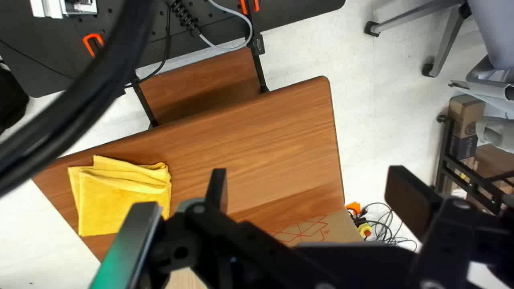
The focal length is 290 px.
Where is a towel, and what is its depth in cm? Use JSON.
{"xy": [128, 192], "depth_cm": 55.9}
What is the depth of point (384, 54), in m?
1.358
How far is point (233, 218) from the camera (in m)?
0.670
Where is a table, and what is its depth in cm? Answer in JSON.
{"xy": [277, 141], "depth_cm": 59.0}
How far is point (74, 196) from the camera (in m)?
0.567
